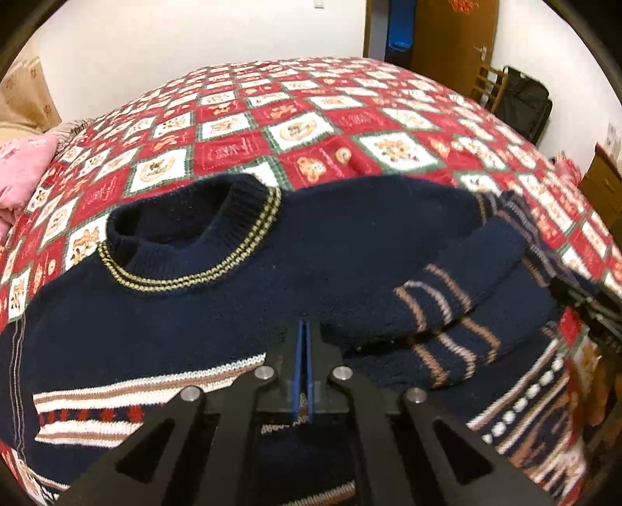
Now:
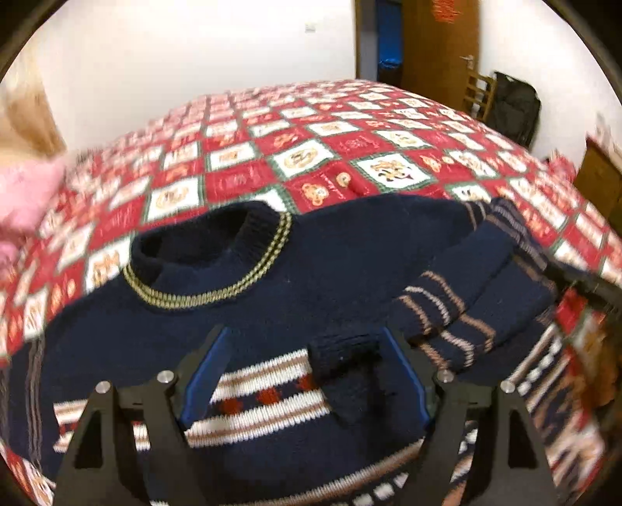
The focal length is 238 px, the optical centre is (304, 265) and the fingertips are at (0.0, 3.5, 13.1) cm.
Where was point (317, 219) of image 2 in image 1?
[310, 197]
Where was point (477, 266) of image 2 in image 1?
[485, 265]
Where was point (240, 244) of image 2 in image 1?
[222, 222]
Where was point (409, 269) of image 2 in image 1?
[411, 261]
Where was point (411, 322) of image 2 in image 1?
[402, 317]
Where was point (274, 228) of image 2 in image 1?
[261, 205]
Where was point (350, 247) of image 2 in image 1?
[346, 231]
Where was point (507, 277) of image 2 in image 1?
[515, 280]
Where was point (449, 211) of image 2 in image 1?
[458, 200]
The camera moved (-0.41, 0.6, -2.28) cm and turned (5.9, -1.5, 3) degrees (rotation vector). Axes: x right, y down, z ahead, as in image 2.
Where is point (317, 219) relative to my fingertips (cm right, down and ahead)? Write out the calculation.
Match in image 1: (310, 197)
Lens distortion: small
Without the rotation = (310, 197) rotated by (-5.9, 1.5, -3) degrees = (313, 222)
Parallax in x = 313 - 317 = -4 px, too small to triangulate
Depth by eye ≈ 21.2 cm
Right of the camera = (x - centre x) × depth / focal length = (317 - 304) × 21.2 / 238 = 1.2 cm
Down from the camera = (y - centre y) × depth / focal length = (219 - 265) × 21.2 / 238 = -4.1 cm
From the fingertips = (right, down, depth) - fingertips = (1.2, -4.1, 21.2) - (0.0, 3.5, 13.1) = (1.2, -7.6, 8.1) cm
Between the fingers? no
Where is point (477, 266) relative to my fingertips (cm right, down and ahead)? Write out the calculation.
Match in image 1: (485, 265)
Lens distortion: too large to triangulate
Depth by eye ≈ 15.6 cm
Right of the camera ≈ 14.0 cm
Down from the camera ≈ 0.1 cm
From the fingertips = (right, down, depth) - fingertips = (14.0, 0.1, 15.6) - (0.0, 3.5, 13.1) = (14.0, -3.4, 2.5) cm
Between the fingers? no
